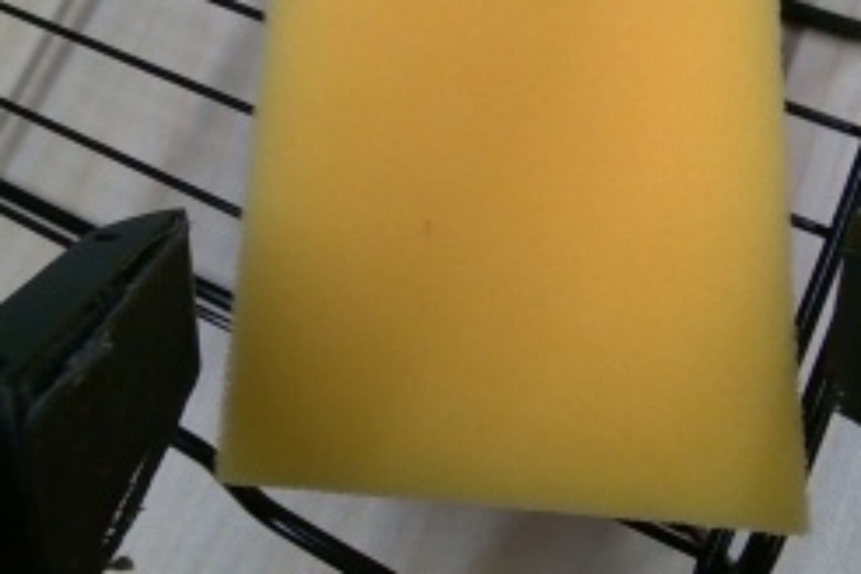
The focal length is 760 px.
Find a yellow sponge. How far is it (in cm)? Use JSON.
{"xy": [512, 337], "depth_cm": 9.4}
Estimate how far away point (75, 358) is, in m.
0.070
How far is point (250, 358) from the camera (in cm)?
9.0
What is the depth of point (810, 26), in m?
0.162
